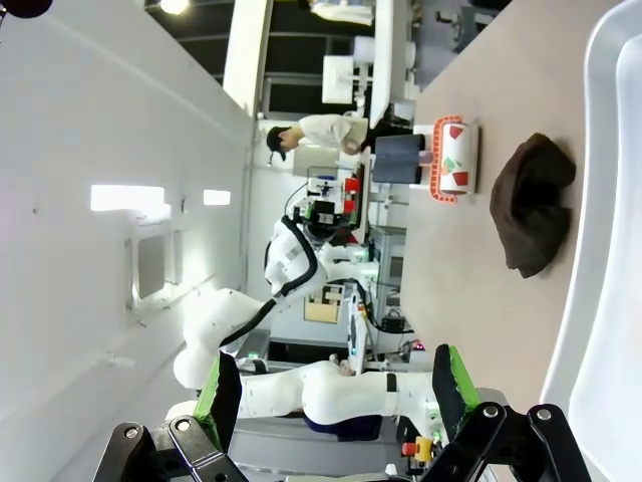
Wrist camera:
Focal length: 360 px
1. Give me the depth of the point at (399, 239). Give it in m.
2.360 m
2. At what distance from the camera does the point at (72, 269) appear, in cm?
197.9 cm
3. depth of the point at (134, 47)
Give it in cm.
232.7 cm
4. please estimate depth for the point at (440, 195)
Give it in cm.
56.6 cm
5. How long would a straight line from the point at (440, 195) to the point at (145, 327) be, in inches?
118.4 in
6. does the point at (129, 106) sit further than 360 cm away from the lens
no
